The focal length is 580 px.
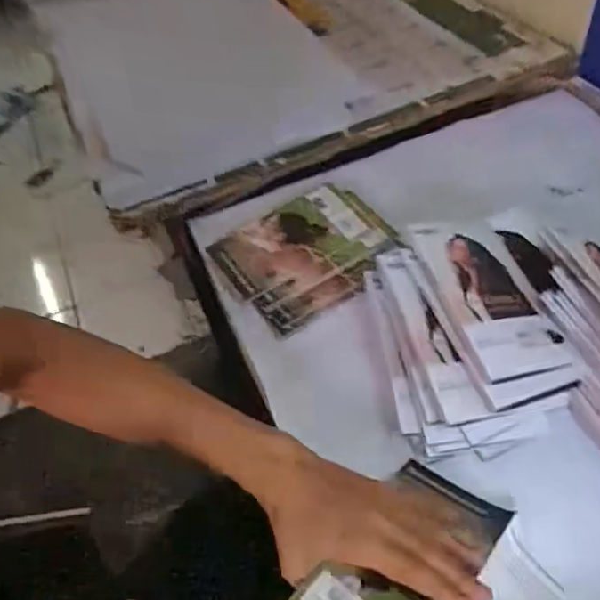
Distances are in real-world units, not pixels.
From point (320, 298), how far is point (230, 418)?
0.217m

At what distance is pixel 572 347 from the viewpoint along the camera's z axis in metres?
0.493

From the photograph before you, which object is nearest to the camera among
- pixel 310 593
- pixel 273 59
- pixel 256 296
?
pixel 310 593

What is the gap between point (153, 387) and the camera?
1.519 feet

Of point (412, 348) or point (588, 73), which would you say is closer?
point (412, 348)

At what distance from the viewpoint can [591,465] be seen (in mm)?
481

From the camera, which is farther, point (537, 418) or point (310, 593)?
point (537, 418)

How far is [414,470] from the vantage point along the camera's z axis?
0.501 meters

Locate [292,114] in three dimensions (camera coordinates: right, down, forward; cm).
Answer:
(-1.3, -34.0, 107.9)

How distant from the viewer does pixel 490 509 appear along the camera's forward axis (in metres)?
0.475

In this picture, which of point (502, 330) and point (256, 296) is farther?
point (256, 296)

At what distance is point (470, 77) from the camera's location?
876 mm

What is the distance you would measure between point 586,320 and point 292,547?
0.305 m

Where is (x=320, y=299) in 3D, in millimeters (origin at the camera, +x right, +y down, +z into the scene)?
(23, 0, 638)

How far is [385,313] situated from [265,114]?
26.97 inches

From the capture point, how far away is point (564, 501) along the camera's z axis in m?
0.481

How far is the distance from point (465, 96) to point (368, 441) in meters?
0.541

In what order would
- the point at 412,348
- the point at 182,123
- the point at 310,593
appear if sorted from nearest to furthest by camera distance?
the point at 310,593, the point at 412,348, the point at 182,123

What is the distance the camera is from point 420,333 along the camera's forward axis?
0.545 meters

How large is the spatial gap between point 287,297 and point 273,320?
32 mm

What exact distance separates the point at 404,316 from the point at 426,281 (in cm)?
4.1

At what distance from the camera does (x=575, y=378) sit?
484mm

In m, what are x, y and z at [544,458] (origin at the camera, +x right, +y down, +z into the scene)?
(0.215, 0.140, 0.495)
